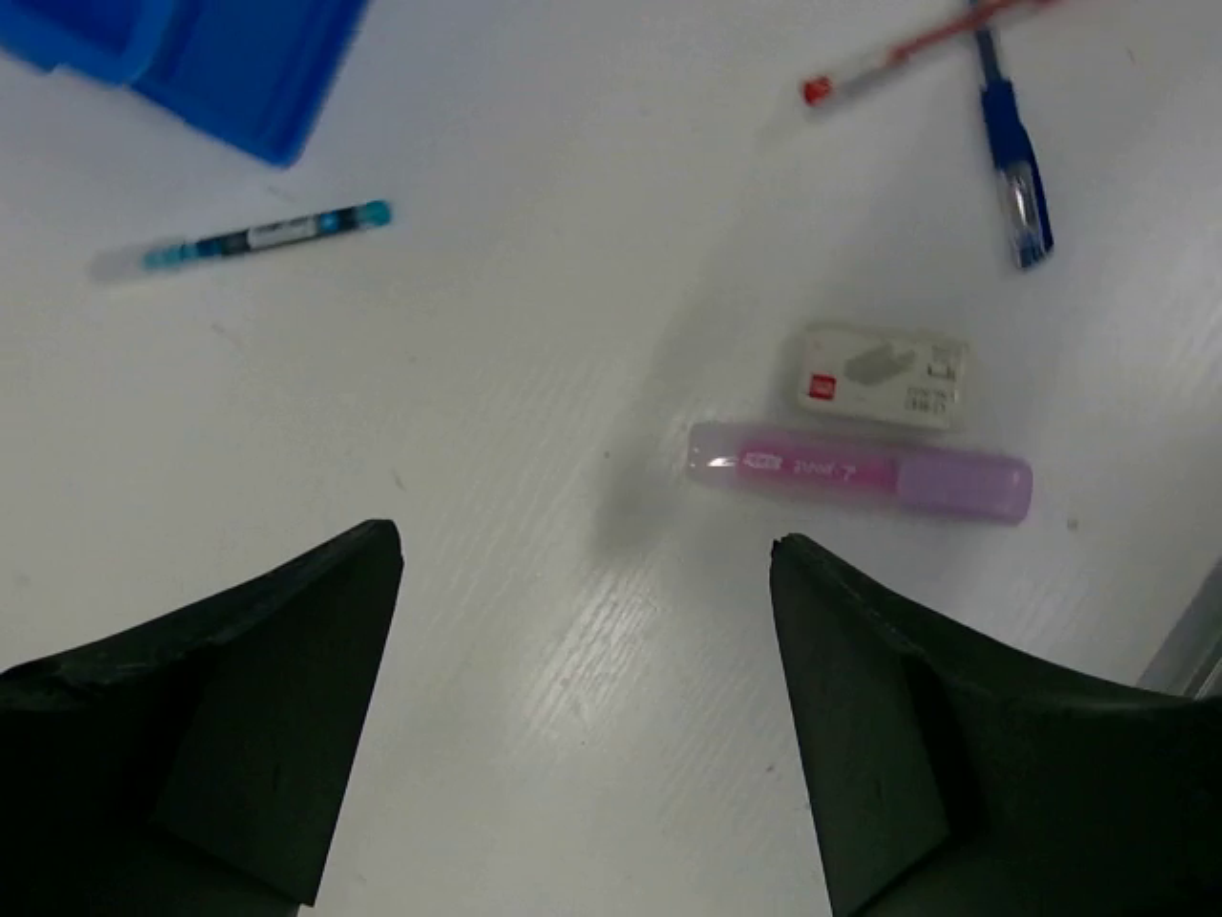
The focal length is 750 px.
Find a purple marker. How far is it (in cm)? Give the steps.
Position in the image: (944, 482)
Endpoints: (690, 450), (1031, 492)
Apparent size = √((1031 - 690)² + (492 - 450)²) = 344 px
True size ≈ 11.9 cm
Depth = focal length × true size / apparent size = 750 × 11.9 / 344 = 25.9 cm
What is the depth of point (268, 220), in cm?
31.6
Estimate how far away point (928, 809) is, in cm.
7.5
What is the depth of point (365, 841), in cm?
31.0
